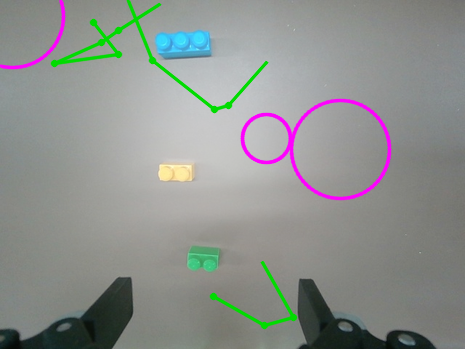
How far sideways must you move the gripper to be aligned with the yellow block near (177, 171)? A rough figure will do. 0.10 m to the left
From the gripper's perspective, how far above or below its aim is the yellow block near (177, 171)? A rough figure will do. 0.04 m up
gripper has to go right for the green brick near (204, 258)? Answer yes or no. no
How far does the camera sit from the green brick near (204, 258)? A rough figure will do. roughly 0.57 m
